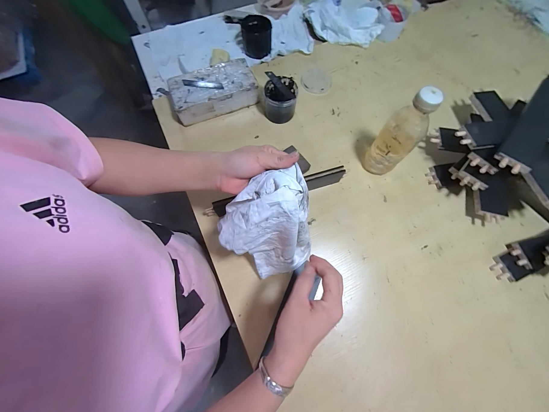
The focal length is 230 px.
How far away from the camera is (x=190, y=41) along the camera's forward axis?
0.691 meters

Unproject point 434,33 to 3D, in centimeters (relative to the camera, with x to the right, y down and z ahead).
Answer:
(50.0, -53.7, 72.9)

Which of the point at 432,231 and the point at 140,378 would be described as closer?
the point at 140,378

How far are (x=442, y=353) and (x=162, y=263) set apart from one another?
0.518m

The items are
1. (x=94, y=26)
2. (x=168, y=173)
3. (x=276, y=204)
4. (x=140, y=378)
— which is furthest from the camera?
(x=94, y=26)

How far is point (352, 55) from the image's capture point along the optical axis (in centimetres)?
68.1

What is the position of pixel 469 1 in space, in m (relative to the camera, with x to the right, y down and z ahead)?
(0.633, -0.663, 0.759)

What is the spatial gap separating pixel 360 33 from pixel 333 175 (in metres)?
0.475

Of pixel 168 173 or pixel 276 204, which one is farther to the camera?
pixel 168 173

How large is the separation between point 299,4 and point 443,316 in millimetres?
920

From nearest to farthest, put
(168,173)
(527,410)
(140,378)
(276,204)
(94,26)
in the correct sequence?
1. (140,378)
2. (276,204)
3. (168,173)
4. (527,410)
5. (94,26)

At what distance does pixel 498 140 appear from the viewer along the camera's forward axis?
45.1cm

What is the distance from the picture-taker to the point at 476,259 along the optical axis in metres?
0.493

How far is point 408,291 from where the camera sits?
0.474m

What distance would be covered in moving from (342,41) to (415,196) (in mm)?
499

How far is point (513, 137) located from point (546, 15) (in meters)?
0.728

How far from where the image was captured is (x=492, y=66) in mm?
664

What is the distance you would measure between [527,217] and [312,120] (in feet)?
1.772

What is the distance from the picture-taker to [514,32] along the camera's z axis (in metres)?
0.711

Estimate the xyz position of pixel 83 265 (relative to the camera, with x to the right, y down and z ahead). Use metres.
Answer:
(-0.167, 0.052, 0.205)

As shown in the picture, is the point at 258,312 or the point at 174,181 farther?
the point at 258,312

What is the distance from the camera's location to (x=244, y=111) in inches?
24.10

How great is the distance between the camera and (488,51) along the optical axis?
2.247 feet
